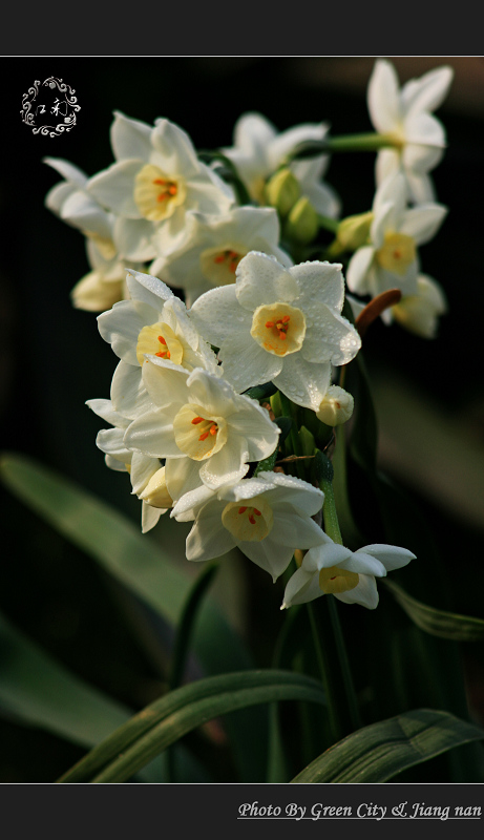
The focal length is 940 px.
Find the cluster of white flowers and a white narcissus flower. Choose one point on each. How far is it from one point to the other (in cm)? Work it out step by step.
Cluster of white flowers: at (248, 316), depth ≈ 20.8 cm
White narcissus flower: at (280, 327), depth ≈ 20.7 cm
Difference across the image ≈ 0.8 cm
Depth difference = 20.8 - 20.7 = 0.1 cm
Total distance = √(difference across the image² + depth difference²) = √(0.8² + 0.1²) = 0.8 cm
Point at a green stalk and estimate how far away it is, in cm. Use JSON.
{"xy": [332, 604], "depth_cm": 22.3}
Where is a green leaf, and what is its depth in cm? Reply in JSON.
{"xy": [187, 718], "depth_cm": 23.3}
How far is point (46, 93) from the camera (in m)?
0.29
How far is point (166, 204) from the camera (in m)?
0.28
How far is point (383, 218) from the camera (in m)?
0.28
